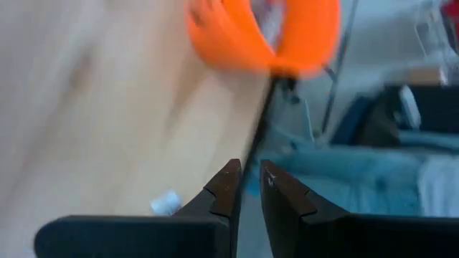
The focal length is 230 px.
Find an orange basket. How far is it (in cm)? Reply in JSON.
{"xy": [230, 43], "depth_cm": 21.5}
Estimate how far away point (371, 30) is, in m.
2.664
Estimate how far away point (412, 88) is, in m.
2.691
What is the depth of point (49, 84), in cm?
19.4
